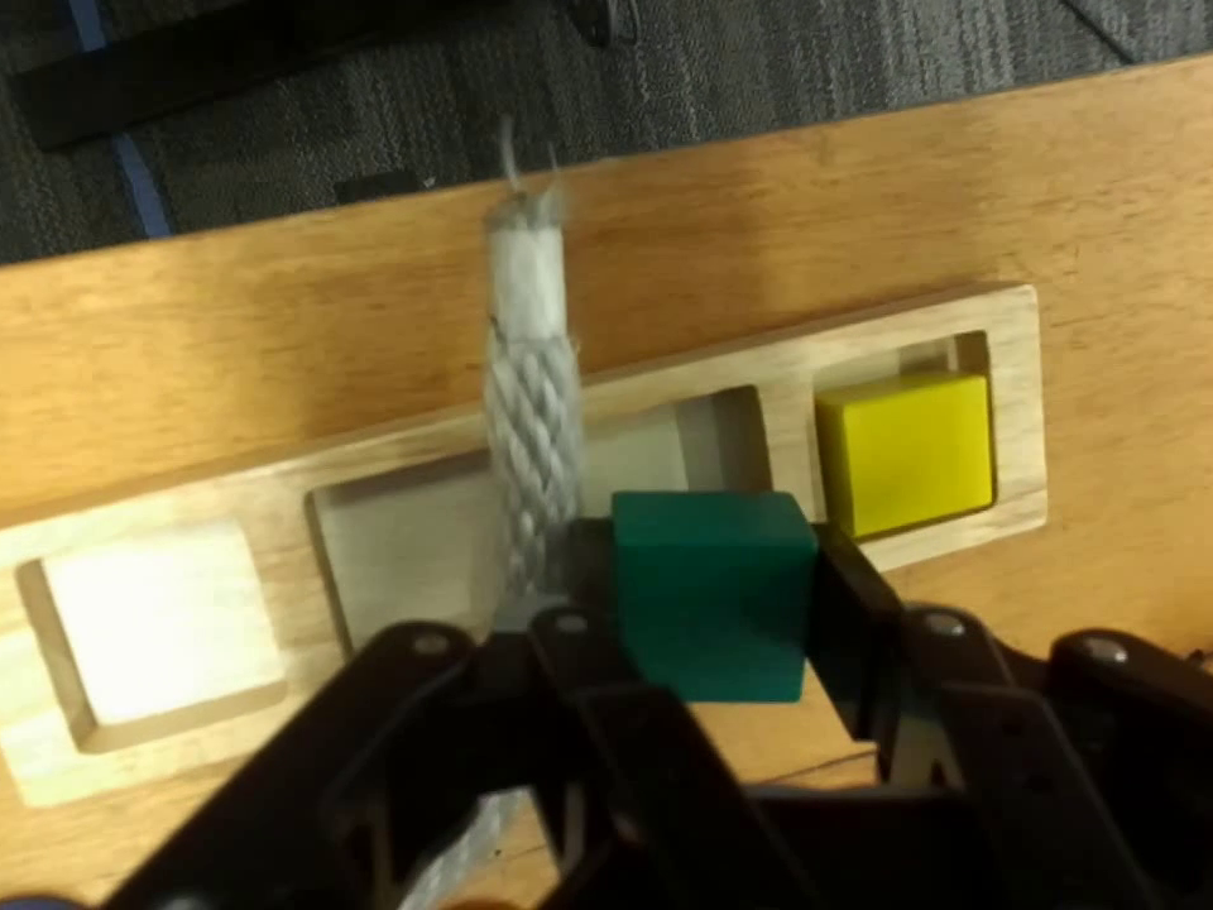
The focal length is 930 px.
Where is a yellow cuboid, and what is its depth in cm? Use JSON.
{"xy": [920, 458], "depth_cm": 18.9}
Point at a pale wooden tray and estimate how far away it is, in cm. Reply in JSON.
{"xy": [291, 570], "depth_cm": 17.3}
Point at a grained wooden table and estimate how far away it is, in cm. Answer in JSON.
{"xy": [234, 330], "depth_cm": 17.0}
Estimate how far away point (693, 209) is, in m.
0.183
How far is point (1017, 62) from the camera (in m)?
1.113
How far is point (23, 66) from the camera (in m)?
0.901
